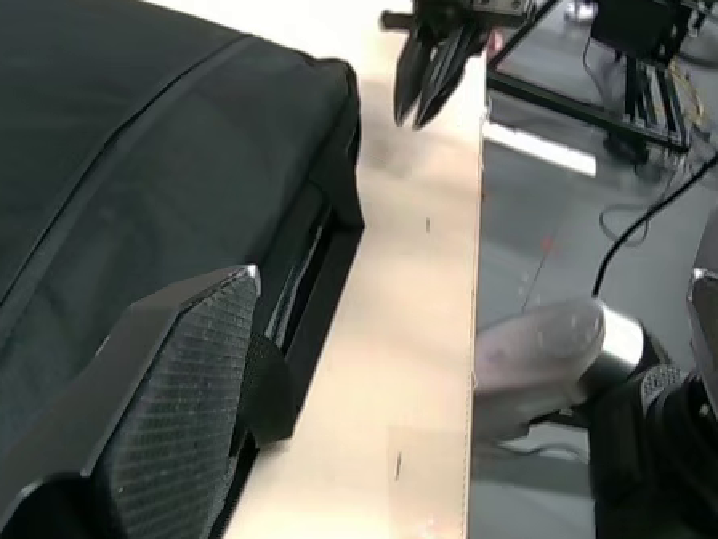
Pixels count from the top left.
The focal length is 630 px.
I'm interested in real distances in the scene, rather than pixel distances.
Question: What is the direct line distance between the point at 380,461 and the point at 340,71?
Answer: approximately 0.243 m

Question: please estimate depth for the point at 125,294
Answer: approximately 0.259 m

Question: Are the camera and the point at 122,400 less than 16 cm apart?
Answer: yes

